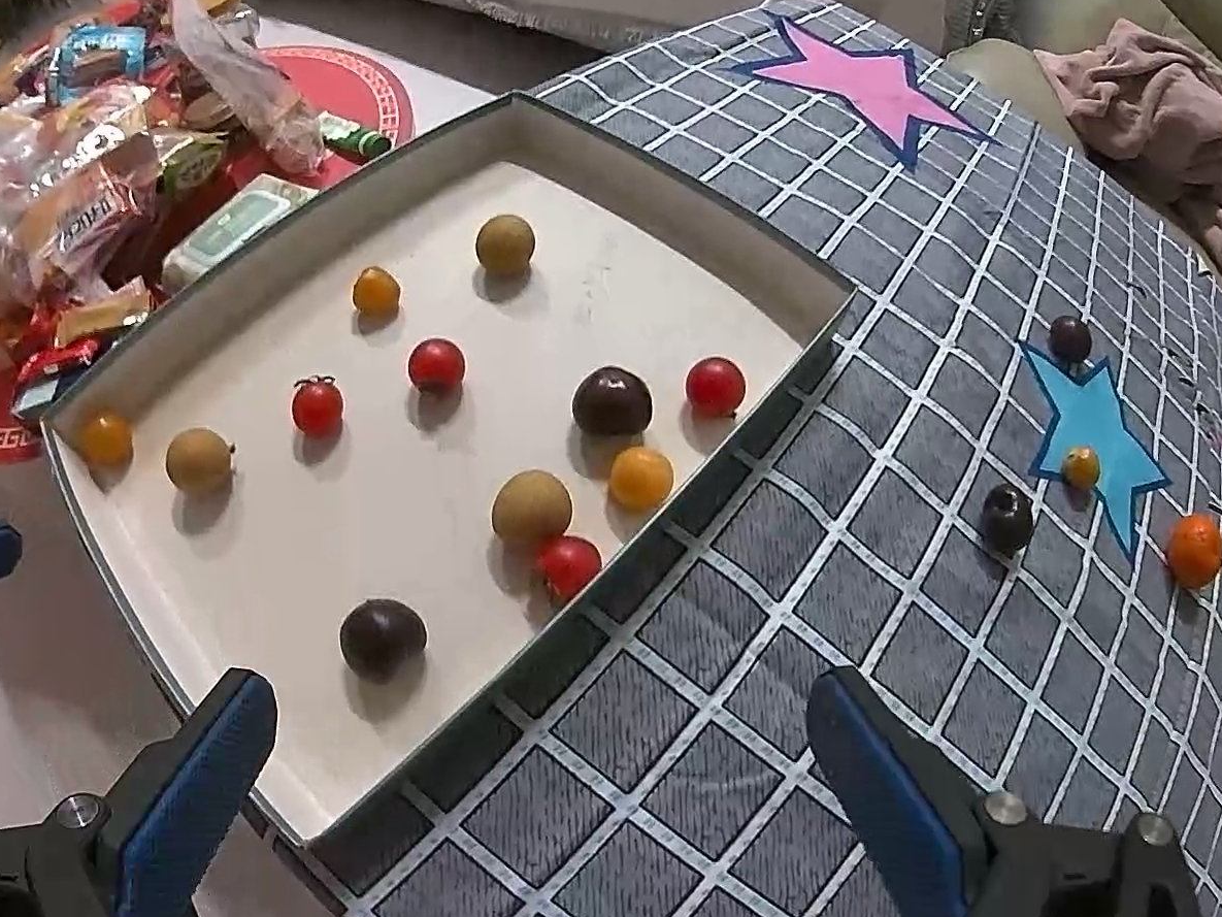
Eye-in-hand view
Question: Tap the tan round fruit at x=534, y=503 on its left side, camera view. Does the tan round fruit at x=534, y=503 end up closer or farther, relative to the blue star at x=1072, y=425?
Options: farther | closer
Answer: closer

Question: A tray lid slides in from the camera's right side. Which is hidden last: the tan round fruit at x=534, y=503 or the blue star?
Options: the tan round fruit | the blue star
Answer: the tan round fruit

